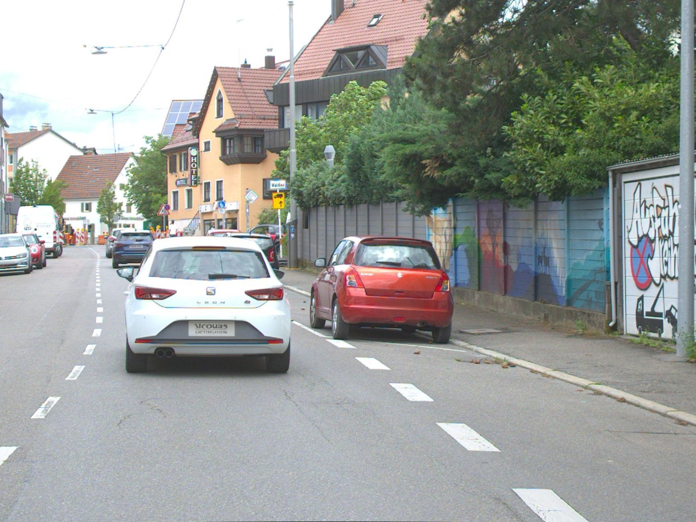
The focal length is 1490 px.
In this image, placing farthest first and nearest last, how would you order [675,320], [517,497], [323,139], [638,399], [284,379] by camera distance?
1. [323,139]
2. [675,320]
3. [284,379]
4. [638,399]
5. [517,497]

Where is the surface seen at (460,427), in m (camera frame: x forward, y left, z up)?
(12.01, -0.90, -1.33)

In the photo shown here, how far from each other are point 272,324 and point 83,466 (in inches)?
206

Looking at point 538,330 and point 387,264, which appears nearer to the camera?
point 387,264

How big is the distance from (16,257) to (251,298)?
3855 cm

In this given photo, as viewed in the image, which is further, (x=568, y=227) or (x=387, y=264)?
(x=568, y=227)

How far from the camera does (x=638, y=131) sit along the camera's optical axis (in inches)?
826

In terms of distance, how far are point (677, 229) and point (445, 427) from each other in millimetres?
8425

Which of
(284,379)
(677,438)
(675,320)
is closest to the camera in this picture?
(677,438)

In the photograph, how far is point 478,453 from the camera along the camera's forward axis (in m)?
10.6

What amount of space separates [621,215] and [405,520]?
45.2 feet

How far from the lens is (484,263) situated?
1152 inches

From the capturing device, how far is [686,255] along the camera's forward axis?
19.2 m

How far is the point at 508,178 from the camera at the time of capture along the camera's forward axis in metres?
23.6

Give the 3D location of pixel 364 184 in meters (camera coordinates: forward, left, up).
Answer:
(38.68, -0.44, 1.98)

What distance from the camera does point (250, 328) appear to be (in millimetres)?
14758

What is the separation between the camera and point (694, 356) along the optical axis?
17.7m

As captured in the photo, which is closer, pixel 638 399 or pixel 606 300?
pixel 638 399

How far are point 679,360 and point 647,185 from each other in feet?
11.4

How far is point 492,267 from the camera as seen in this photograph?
28.3 meters

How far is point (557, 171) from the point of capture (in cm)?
2186

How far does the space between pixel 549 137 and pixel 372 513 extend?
14.7 metres

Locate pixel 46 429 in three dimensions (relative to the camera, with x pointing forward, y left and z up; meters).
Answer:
(11.41, 2.32, -1.28)
